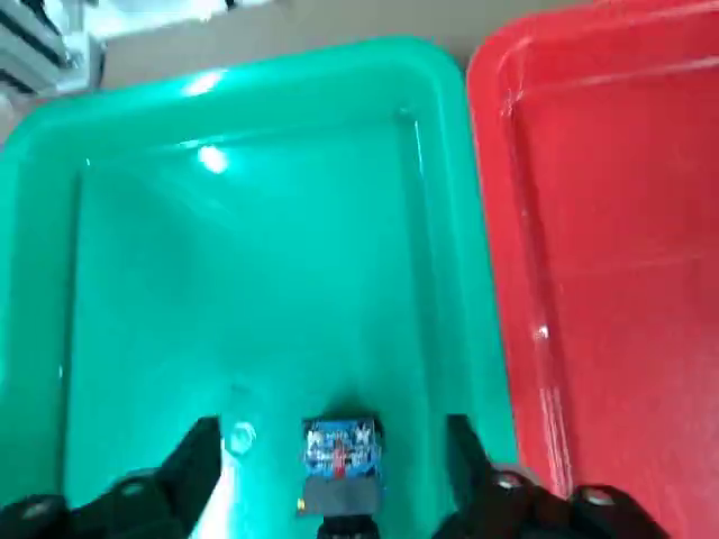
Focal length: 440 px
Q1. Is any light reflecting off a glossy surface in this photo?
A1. Yes, there are bright reflections.

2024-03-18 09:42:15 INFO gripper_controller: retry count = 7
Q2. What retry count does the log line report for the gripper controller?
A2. The log line reports a retry count of 7.

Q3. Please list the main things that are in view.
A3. Green tray, red tray, small blue-and-grey object, black gripper fingers.

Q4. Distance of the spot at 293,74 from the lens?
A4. 8.9 inches

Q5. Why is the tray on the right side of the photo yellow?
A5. The tray on the right is red, not yellow.

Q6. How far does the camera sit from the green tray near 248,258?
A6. 9.5 inches

